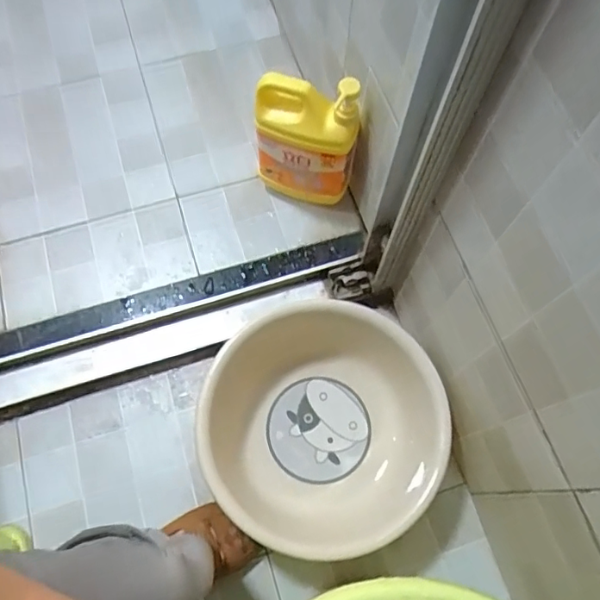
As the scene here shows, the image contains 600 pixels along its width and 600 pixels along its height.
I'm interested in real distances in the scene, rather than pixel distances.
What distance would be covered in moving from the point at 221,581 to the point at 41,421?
35.2 centimetres

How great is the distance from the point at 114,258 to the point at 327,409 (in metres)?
0.42

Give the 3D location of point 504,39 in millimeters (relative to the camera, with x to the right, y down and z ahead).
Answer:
(150, -191, 380)

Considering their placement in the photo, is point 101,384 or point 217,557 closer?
point 217,557

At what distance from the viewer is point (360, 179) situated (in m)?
0.81

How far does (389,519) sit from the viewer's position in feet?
2.08

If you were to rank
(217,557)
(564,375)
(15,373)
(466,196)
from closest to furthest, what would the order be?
(564,375)
(466,196)
(217,557)
(15,373)

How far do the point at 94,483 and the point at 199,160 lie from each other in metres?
0.57

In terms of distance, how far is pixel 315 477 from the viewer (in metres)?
0.74

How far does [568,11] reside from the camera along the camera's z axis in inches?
12.96

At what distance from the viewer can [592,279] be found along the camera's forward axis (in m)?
0.37

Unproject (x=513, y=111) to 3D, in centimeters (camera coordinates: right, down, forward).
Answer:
(16.8, -14.8, 40.9)

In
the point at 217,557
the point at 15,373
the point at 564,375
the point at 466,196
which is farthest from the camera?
the point at 15,373

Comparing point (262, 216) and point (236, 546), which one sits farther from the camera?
point (262, 216)

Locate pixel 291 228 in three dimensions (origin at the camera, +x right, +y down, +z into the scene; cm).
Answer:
(-1.4, -12.3, 88.8)

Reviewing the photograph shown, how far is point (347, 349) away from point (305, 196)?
265 millimetres

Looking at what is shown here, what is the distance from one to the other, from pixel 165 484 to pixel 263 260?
36.0 centimetres

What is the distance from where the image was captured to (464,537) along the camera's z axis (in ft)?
2.34

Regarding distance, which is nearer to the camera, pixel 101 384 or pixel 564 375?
pixel 564 375

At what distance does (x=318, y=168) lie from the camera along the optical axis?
77.3 cm

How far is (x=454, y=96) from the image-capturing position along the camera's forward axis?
42.9 centimetres

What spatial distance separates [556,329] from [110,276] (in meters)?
0.67

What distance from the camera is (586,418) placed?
1.406 ft
